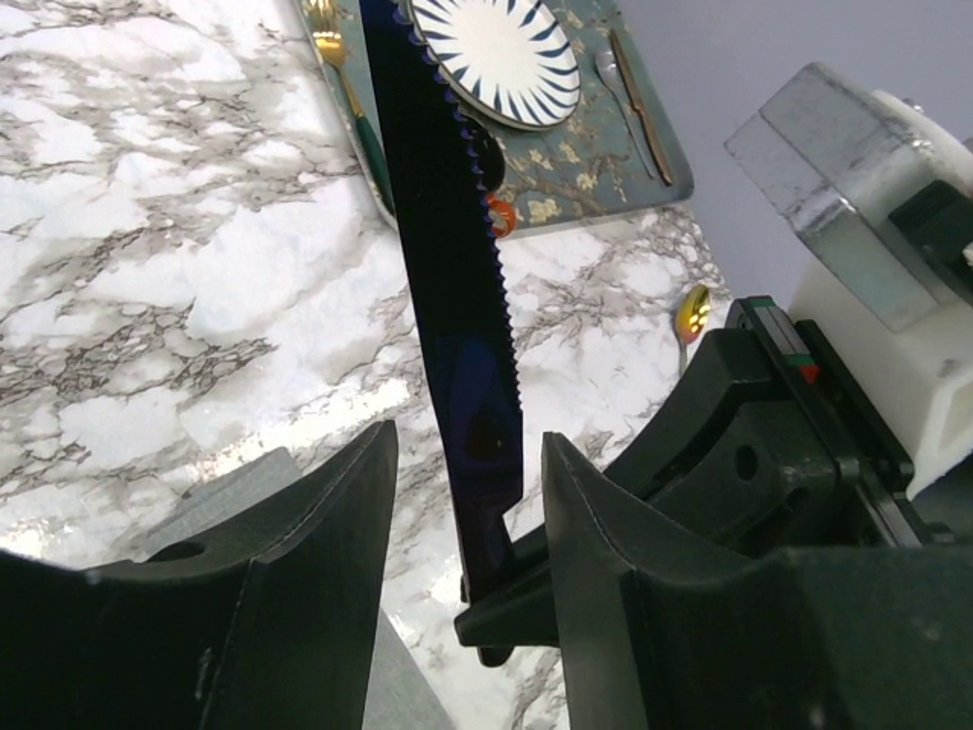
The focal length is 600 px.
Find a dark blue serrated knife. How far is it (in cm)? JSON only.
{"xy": [434, 174], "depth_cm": 10.4}
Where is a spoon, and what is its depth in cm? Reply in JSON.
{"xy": [605, 64], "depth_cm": 70.4}
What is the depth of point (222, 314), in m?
0.382
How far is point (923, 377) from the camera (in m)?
0.113
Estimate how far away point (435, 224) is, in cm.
10.8
